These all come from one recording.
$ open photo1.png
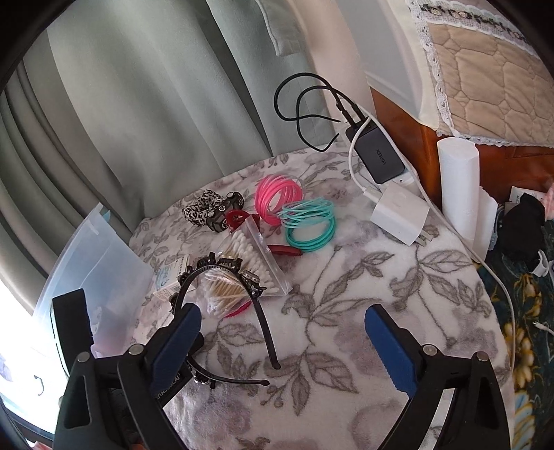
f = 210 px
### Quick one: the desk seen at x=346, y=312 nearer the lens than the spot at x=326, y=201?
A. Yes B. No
A.

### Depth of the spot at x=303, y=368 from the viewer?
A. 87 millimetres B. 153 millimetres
B.

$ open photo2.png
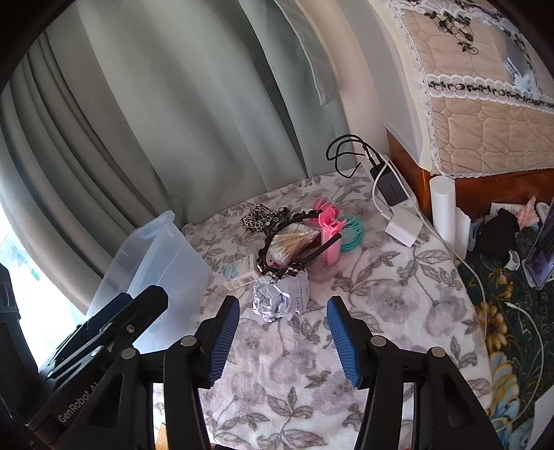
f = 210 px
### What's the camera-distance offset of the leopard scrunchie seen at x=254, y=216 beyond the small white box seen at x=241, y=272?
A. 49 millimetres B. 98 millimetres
B.

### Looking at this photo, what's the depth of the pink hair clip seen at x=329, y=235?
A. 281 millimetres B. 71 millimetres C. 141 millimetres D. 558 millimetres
A.

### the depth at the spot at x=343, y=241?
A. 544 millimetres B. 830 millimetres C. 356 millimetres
C.

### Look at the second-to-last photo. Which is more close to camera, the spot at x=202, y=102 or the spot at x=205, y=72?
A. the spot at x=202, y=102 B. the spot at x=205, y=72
B.

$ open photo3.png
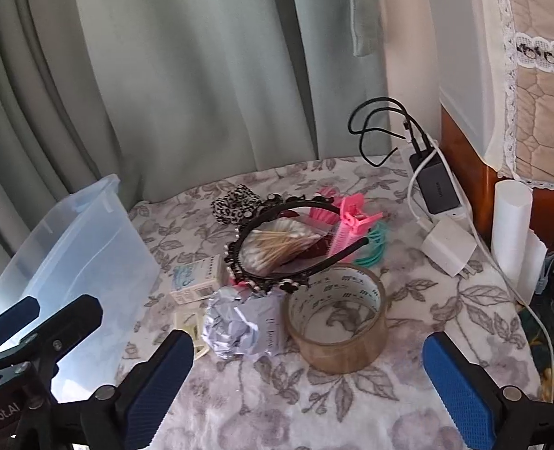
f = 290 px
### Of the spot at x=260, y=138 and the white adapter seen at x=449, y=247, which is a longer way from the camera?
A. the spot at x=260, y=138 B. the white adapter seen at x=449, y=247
A.

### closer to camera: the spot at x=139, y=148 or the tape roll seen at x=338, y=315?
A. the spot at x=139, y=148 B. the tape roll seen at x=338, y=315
B.

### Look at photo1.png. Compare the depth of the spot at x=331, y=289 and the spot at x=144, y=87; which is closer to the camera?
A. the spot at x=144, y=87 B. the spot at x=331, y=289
B.

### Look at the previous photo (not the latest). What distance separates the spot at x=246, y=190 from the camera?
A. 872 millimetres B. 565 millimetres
B.

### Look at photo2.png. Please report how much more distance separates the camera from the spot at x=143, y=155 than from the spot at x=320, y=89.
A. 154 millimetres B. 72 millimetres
A.

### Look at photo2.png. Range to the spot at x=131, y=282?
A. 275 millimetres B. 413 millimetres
B.

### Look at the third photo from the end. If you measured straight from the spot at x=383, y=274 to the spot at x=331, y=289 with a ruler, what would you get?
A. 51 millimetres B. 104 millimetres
A.

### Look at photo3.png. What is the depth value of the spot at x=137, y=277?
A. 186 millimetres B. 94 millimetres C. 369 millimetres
C.

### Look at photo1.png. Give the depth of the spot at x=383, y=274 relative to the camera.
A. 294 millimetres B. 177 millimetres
B.

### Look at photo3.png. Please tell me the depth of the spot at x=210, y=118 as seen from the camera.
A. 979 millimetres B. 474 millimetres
B.

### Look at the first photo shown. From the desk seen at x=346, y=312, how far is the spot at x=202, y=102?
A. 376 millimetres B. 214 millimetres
A.

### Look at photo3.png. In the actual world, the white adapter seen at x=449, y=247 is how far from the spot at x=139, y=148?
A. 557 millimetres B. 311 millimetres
A.

